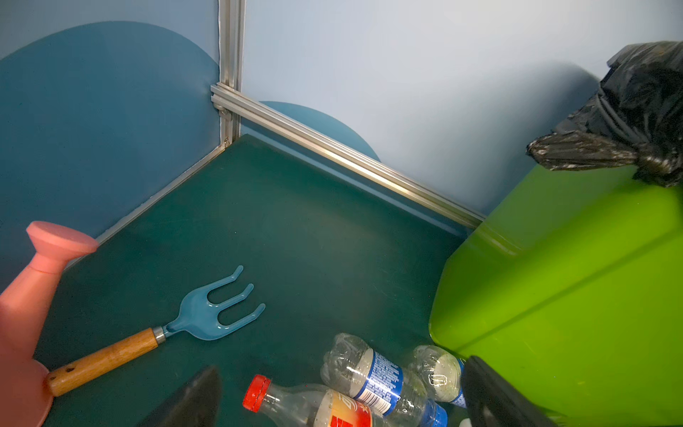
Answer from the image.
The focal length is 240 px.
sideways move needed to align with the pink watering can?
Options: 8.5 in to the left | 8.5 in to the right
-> 8.5 in to the left
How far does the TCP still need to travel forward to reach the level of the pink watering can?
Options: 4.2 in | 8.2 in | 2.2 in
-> 4.2 in
